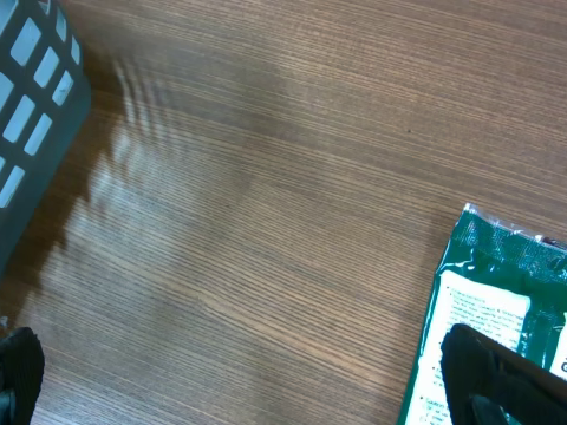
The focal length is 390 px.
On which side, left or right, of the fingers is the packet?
Right.
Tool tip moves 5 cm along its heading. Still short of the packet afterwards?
Yes.
